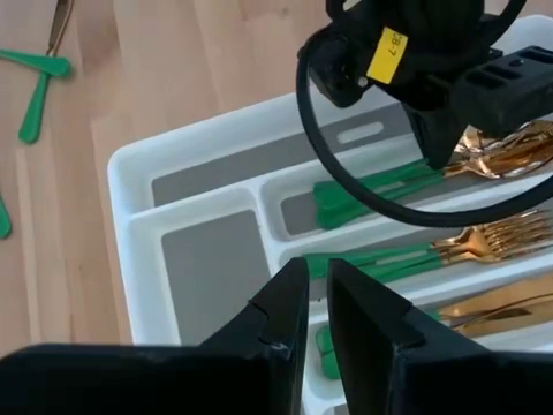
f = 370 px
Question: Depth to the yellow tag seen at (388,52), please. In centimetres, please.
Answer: Roughly 20.1 cm from the viewpoint.

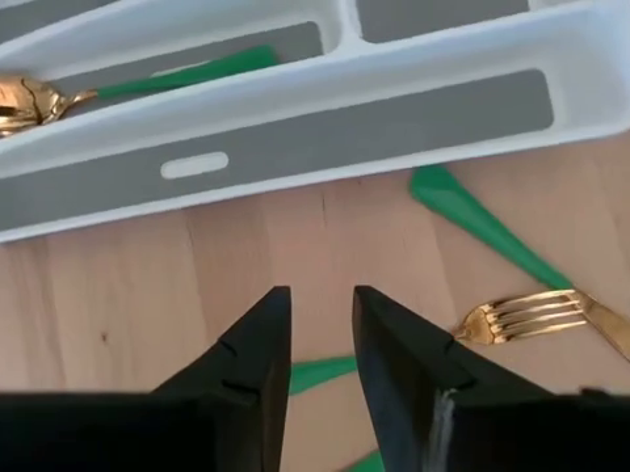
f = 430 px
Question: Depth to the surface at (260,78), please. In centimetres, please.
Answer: Roughly 25.0 cm from the viewpoint.

